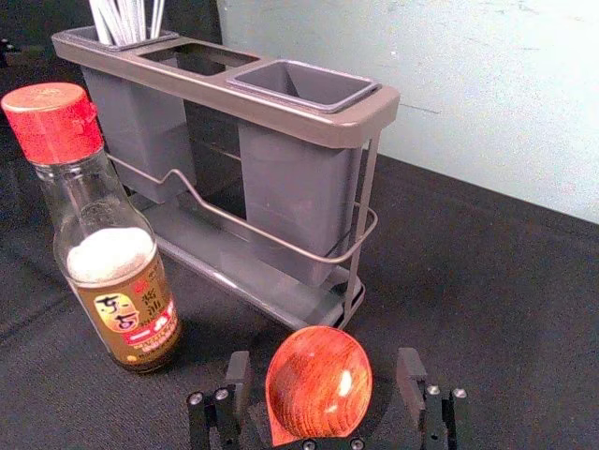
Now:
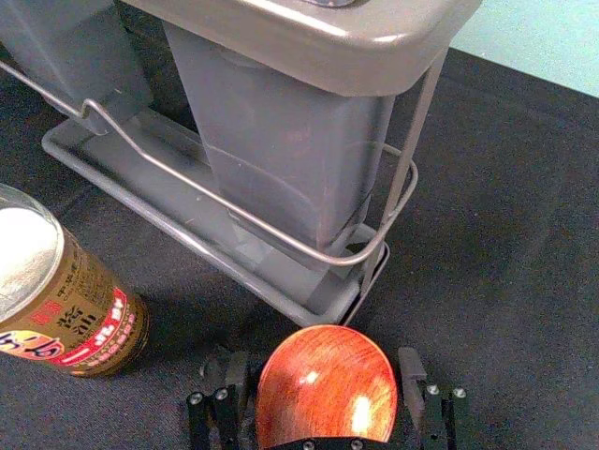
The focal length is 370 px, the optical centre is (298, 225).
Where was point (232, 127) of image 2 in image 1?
[266, 180]
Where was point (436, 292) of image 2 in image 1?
[401, 320]
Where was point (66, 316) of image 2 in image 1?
[148, 294]
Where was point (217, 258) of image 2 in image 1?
[240, 288]
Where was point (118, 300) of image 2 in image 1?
[171, 302]
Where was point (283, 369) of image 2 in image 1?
[287, 360]
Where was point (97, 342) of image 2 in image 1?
[155, 328]
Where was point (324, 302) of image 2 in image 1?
[318, 318]
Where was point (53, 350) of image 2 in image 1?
[131, 322]
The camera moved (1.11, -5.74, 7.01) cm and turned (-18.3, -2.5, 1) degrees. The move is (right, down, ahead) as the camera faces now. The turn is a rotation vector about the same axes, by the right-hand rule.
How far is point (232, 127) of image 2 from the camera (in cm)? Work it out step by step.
Match in image 1: (266, 180)
Lens distortion: small
Without the rotation = (266, 180) rotated by (18.3, 2.5, -1) degrees = (278, 51)
Shift in y = 51 - 127 = -76 px
Pixels from centre = 51 - 225 = -174 px
Depth = (focal length * move down - pixels from centre * move ahead) / shift = (370 * (-5.74) - (-174) * 7.01) / (-76) = (-2123.8 - (-1219.74)) / (-76) = -904.06 / (-76) = 11.9 cm
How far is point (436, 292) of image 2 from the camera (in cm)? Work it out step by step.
Match in image 1: (401, 320)
Lens distortion: small
Without the rotation = (401, 320) rotated by (18.3, 2.5, -1) degrees = (416, 198)
Shift in y = 198 - 292 = -94 px
Pixels from centre = 198 - 225 = -27 px
Depth = (focal length * move down - pixels from centre * move ahead) / shift = (370 * (-5.74) - (-27) * 7.01) / (-94) = (-2123.8 - (-189.27)) / (-94) = -1934.53 / (-94) = 20.6 cm
